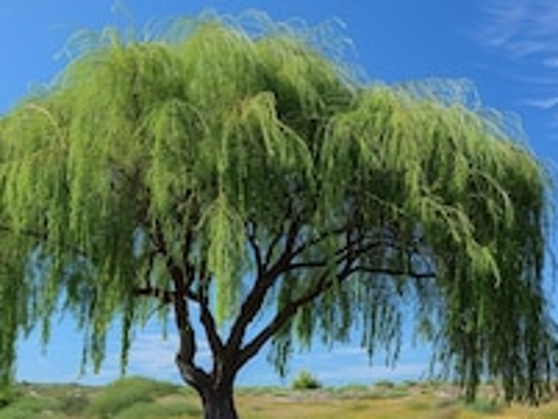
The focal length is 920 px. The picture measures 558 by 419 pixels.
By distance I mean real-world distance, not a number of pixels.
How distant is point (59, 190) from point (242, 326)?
19.6 ft

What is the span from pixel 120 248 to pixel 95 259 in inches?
22.4

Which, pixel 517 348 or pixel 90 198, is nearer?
pixel 90 198

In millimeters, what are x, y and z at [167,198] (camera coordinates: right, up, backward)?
(-2309, 225, -18930)

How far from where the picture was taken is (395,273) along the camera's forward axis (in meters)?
22.0

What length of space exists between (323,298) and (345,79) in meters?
5.49

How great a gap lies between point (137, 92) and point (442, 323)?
899cm

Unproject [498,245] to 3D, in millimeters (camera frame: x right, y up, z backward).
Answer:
(4761, -800, -20430)

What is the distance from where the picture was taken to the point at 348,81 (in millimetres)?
22267

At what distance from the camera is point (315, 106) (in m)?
20.7

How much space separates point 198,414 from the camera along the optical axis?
32.9 meters

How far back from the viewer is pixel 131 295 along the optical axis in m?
19.6

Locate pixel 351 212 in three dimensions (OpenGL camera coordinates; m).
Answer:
(1.65, -0.07, -21.49)

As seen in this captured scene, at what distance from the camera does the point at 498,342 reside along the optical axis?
71.0ft

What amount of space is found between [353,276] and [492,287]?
4.15 m

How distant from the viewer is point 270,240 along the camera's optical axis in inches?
846

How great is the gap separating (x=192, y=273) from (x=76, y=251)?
3.19 metres

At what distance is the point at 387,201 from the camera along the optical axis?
20334 millimetres

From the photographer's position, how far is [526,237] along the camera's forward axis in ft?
71.3
